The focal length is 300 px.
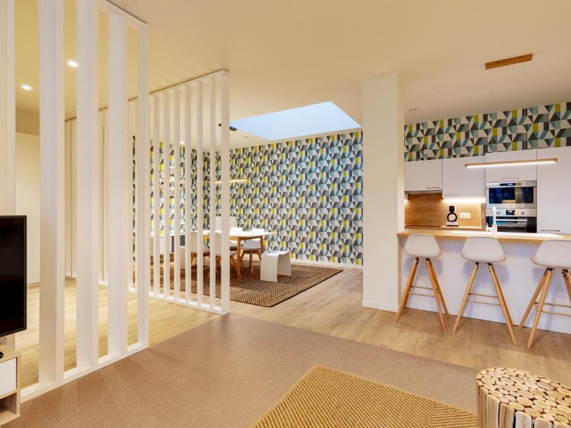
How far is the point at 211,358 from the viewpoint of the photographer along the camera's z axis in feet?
8.30

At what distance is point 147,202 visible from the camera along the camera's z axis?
2.95 m

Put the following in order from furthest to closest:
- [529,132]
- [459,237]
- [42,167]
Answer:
[529,132] → [459,237] → [42,167]

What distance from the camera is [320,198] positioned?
263 inches

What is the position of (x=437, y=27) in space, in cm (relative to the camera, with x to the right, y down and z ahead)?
(136, -166, 266)

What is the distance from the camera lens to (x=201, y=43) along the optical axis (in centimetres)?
304

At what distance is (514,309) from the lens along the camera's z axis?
3.14 metres

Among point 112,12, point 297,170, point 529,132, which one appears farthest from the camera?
point 297,170

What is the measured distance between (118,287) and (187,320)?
3.48ft

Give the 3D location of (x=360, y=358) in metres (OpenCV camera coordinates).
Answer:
(0.62, 1.19, 2.48)

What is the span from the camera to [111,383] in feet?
7.17

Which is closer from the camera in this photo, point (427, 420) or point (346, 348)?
point (427, 420)

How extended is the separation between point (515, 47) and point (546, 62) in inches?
27.3

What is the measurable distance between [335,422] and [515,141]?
525 cm

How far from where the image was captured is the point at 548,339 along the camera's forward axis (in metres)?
2.78

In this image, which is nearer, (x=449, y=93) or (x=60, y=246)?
(x=60, y=246)

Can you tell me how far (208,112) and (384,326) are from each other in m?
4.14

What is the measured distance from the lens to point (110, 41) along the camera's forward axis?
102 inches

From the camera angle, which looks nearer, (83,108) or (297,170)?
(83,108)

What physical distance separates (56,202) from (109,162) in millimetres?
532

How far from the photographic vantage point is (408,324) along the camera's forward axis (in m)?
3.23

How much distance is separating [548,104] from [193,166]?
730 centimetres

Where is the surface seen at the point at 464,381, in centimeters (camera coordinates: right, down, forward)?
(128, 119, 212)
